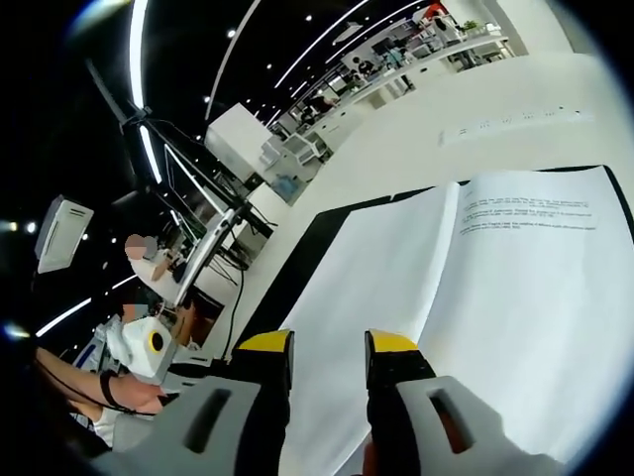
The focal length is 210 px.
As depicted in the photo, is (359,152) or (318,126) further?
(318,126)

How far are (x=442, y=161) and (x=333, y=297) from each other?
235 mm

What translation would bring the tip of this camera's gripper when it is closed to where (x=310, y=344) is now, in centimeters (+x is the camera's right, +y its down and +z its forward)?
(-1.9, 4.3, 7.1)

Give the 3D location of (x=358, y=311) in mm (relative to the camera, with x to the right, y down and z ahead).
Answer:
(31, 64, 185)

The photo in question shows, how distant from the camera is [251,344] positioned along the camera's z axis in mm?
85

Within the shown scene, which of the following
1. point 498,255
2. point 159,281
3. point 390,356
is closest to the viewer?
point 390,356

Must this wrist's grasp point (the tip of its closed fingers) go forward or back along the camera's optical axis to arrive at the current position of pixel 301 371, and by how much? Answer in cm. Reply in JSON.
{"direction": "forward", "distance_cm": 5.2}

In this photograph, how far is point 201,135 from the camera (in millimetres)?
3742

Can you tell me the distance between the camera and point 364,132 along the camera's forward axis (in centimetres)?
64.9

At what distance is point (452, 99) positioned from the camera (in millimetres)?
354

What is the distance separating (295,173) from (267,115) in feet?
7.67

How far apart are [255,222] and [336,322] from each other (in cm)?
52.5

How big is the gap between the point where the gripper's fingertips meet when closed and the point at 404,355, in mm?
53

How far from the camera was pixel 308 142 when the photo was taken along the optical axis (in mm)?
2819

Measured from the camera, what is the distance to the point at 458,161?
8.69 inches

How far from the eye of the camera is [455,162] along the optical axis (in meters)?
0.22

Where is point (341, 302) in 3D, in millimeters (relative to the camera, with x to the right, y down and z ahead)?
(17, 63, 211)

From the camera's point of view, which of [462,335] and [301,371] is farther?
[301,371]

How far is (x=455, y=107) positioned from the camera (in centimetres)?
31.8

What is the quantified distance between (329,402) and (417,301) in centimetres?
10.7

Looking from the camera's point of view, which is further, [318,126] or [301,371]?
[318,126]

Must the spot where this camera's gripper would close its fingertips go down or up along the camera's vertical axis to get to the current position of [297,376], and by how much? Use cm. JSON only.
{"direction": "down", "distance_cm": 7.1}

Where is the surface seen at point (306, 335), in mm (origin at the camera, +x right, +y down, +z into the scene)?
(-20, 101, 211)

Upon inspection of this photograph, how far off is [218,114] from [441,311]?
525.9 cm

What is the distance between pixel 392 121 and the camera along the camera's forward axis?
52.1 cm

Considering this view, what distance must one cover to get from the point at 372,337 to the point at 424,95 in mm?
748

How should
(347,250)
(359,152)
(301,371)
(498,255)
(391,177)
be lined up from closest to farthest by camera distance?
(498,255), (301,371), (347,250), (391,177), (359,152)
